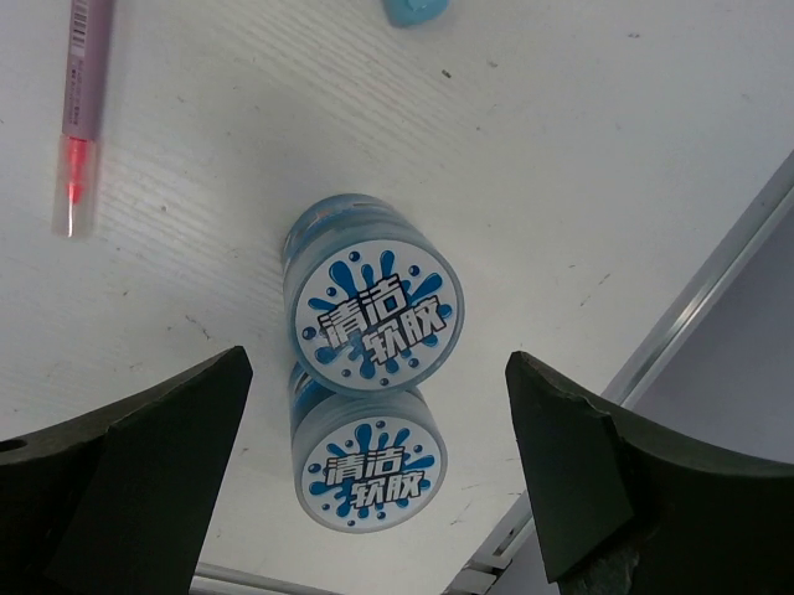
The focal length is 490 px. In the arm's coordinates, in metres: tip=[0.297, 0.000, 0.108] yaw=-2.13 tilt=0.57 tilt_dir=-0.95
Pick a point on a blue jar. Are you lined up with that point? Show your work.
Blue jar: at (374, 298)
Going straight down, the gripper lands at: (363, 327)
Error right in the picture ≈ 0.004 m
Error up in the picture ≈ 0.011 m
Picture right, in the arm's axes = (cos(yaw), sin(yaw)) = (cos(-2.13), sin(-2.13)) = (-0.531, -0.848)
Picture up, in the arm's axes = (-sin(yaw), cos(yaw)) = (0.848, -0.531)
Move = error right × picture right + error up × picture up = 0.004 × (-0.531, -0.848) + 0.011 × (0.848, -0.531) = (0.007, -0.009) m
Goal = tip + move = (0.297, 0.000) + (0.007, -0.009) = (0.304, -0.009) m
Distance to move = √(0.007² + (-0.009)²) = 0.011 m
Lined up (within 0.02 m)? 0.011 < 0.02, so yes
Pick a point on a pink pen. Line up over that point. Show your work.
Pink pen: at (65, 223)
Going straight down, the gripper lands at: (363, 327)
Error right in the picture ≈ -0.113 m
Error up in the picture ≈ 0.027 m
Picture right, in the arm's axes = (cos(yaw), sin(yaw)) = (cos(-2.13), sin(-2.13)) = (-0.531, -0.848)
Picture up, in the arm's axes = (-sin(yaw), cos(yaw)) = (0.848, -0.531)
Move = error right × picture right + error up × picture up = -0.113 × (-0.531, -0.848) + 0.027 × (0.848, -0.531) = (0.083, 0.081) m
Goal = tip + move = (0.297, 0.000) + (0.083, 0.081) = (0.380, 0.081) m
Distance to move = √(0.083² + 0.081²) = 0.116 m
Lined up already (within 0.02 m)? 0.116 ≥ 0.02, so no
